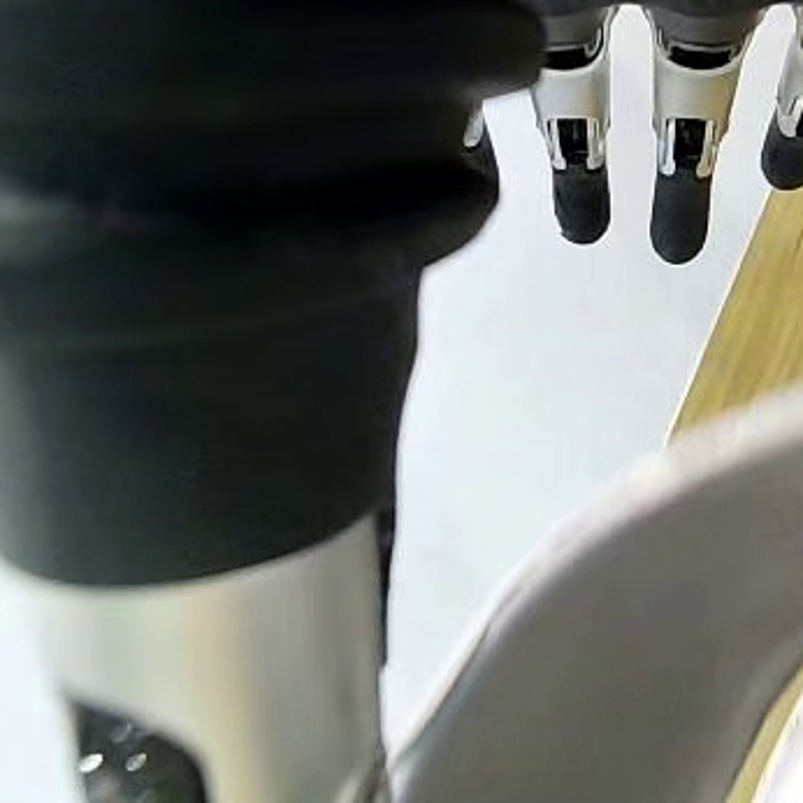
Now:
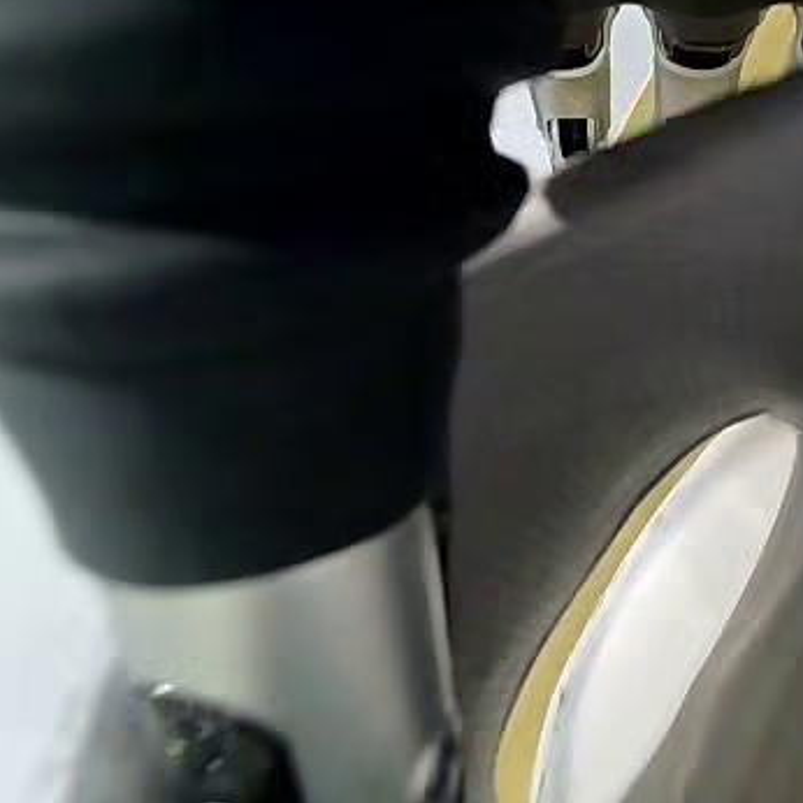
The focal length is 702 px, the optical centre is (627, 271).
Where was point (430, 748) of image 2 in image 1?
on the gripper
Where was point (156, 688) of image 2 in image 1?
on the gripper
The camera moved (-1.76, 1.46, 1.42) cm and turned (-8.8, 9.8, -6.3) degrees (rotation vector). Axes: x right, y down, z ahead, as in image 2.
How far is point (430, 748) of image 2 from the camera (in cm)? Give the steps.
Same point in image 1: it moves with the camera, so can't triangulate
Estimated depth ~ 6.8 cm
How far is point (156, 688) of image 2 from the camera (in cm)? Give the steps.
Same point in image 1: it moves with the camera, so can't triangulate
Estimated depth ~ 5.5 cm
